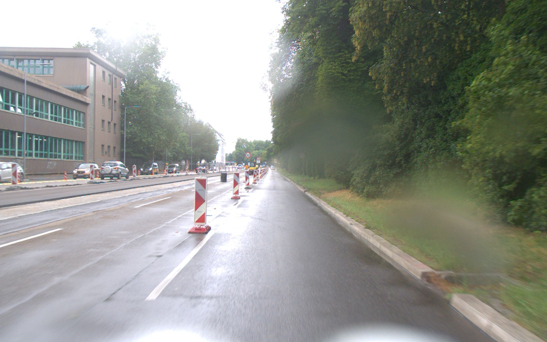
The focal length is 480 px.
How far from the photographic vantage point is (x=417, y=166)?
1949cm

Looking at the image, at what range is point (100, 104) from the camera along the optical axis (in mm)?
73248

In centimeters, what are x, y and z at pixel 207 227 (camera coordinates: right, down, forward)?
(-156, 127, 1148)

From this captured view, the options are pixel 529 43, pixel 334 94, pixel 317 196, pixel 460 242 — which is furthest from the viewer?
pixel 334 94

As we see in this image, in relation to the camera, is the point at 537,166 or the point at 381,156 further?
the point at 381,156

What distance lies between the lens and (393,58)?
17.9 meters

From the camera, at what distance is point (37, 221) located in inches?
474

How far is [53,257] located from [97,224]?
4.08 m

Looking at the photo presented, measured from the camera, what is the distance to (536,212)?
9.53 meters

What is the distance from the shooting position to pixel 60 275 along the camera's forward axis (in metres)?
6.19

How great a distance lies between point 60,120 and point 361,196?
51.6m

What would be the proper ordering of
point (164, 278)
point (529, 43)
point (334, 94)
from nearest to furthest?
point (164, 278) → point (529, 43) → point (334, 94)

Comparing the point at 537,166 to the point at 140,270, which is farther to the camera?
the point at 537,166

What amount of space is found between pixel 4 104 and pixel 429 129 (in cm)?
4406

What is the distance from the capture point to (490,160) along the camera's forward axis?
10887 mm

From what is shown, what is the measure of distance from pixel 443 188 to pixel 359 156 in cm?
425

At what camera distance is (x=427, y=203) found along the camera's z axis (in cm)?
1524

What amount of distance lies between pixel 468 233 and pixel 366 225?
116 inches

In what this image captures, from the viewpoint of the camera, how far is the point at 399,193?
20.6m

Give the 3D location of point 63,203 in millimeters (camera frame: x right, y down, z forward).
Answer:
(-7583, 1118, 17470)

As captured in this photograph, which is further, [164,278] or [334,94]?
[334,94]

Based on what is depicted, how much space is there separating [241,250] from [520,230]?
564 centimetres

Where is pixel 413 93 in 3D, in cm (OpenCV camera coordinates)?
(578, -304, 1972)
